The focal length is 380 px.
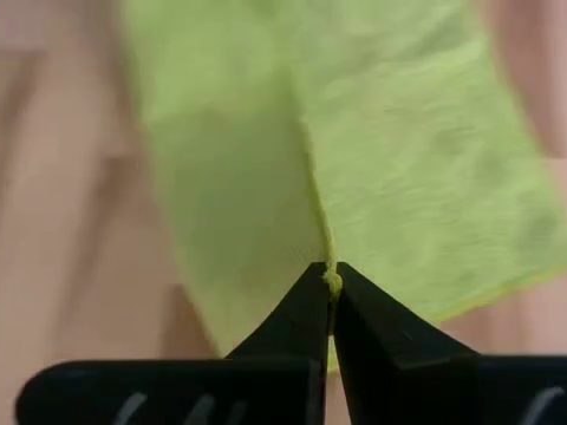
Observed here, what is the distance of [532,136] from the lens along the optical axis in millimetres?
226

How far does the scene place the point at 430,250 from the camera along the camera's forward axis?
0.658 feet

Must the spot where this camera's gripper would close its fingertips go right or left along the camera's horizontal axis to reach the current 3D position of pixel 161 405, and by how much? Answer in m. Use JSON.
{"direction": "left", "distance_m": 0.024}

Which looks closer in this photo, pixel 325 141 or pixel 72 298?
pixel 72 298

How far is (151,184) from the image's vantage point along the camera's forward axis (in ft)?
0.653

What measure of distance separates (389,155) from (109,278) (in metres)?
0.158

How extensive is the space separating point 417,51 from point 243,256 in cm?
16.1

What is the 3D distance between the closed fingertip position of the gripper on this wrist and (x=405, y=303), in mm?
101

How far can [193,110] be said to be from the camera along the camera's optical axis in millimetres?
210

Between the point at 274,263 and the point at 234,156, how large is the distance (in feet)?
0.200

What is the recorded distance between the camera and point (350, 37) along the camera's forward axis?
22.9 cm

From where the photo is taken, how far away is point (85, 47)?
0.707 feet

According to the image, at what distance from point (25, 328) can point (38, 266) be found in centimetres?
2.9

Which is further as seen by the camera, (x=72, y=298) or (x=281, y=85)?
(x=281, y=85)

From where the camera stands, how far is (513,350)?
0.634 ft

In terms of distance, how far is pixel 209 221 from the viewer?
0.197 metres

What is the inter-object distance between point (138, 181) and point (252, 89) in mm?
80

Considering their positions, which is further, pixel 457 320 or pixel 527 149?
pixel 527 149

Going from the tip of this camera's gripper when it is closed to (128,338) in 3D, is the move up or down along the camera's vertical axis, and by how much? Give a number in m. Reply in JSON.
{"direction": "down", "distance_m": 0.040}

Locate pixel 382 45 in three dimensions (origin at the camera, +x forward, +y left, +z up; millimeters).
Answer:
(229, -59, 100)

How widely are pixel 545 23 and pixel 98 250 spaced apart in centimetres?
30.6

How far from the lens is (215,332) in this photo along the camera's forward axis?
0.602 ft

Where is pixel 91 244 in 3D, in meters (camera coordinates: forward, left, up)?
(0.189, 0.094, -0.016)

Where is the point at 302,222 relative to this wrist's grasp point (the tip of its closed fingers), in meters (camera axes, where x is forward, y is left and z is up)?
(0.090, 0.003, 0.014)

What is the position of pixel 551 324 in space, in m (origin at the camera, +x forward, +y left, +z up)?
(0.198, -0.141, -0.059)
